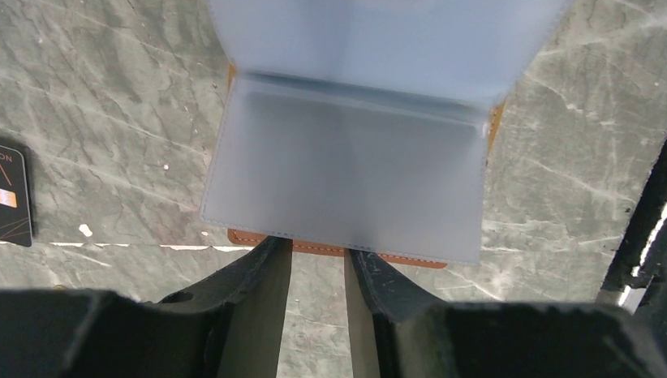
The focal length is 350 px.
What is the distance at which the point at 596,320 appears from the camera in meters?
0.032

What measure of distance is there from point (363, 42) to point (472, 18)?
3.3cm

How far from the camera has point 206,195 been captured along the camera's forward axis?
0.480 feet

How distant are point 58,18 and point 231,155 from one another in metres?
0.080

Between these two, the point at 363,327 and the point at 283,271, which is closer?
the point at 363,327

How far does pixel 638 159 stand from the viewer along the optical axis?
141 mm

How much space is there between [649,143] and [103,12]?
21.5 centimetres

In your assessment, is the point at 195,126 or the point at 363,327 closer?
the point at 363,327

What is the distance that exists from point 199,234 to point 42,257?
90mm

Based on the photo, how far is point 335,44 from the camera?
4.45 inches

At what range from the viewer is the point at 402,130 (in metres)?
0.129

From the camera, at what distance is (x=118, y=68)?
0.445 ft

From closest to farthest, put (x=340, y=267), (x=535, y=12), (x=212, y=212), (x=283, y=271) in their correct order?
(x=535, y=12) < (x=283, y=271) < (x=212, y=212) < (x=340, y=267)

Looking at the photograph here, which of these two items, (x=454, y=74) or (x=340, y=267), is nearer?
(x=454, y=74)

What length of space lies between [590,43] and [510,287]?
0.370ft

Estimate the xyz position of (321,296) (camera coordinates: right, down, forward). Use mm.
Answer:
(-6, 56, 183)

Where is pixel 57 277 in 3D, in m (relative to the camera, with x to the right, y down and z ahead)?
(-0.150, 0.048, 0.187)

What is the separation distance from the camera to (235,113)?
0.128 meters

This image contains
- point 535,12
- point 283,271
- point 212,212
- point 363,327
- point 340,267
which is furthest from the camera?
point 340,267

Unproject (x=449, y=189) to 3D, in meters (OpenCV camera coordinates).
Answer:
(0.046, 0.000, 0.138)

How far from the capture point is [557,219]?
15.5cm

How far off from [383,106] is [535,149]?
67 millimetres

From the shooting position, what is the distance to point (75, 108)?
0.472ft
